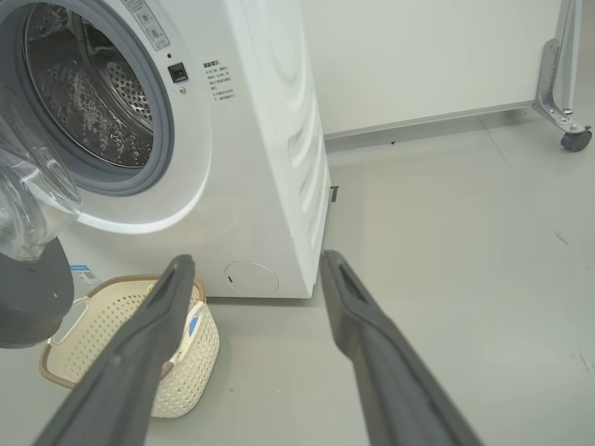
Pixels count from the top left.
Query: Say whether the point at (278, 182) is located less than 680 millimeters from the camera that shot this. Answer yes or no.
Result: Yes.
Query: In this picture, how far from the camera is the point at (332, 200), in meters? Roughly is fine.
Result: 0.93
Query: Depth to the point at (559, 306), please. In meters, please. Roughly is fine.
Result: 0.56
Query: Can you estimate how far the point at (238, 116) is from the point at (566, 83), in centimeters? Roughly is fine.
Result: 103
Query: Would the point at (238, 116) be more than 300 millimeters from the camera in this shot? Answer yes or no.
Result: Yes.
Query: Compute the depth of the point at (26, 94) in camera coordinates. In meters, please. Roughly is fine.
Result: 0.50
